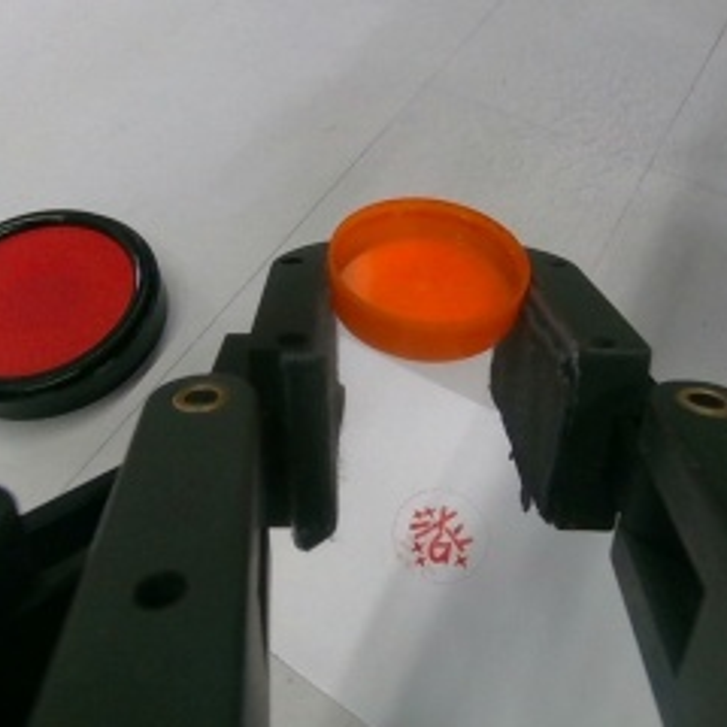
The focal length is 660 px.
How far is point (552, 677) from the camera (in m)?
0.144
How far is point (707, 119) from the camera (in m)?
0.248
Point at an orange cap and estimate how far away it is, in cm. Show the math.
Location: (413, 246)
Opposite edges: (331, 278), (528, 278)
Span in the image = 528 - 331 = 197 px
Real span ≈ 3.1 cm
Depth = focal length × real span / span in the image = 660 × 3.1 / 197 = 10.4 cm
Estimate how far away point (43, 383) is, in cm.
17.0
